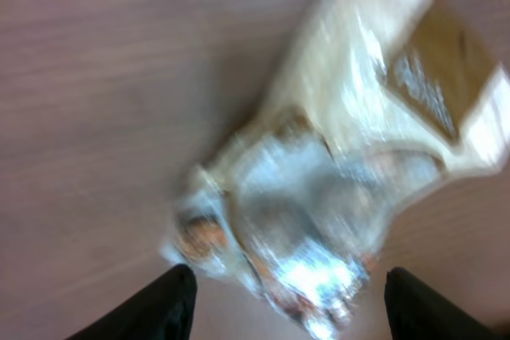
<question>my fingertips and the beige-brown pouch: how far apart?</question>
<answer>Approximately 12.0 cm.</answer>
